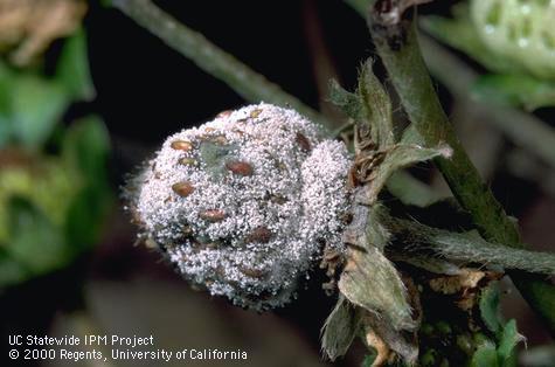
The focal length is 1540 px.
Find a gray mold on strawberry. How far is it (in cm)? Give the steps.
Position in the image: (244, 201)
Edge pixels: (139, 224), (345, 180)
Span in pixels = sqrt((345 - 139)^2 + (224 - 180)^2) = 211 px
Real span ≈ 2.1 cm
Distance = focal length * real span / span in pixels = 1540 * 2.1 / 211 = 15.3 cm
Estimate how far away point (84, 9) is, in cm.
21.6
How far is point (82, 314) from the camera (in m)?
0.23
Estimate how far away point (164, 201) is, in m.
0.15
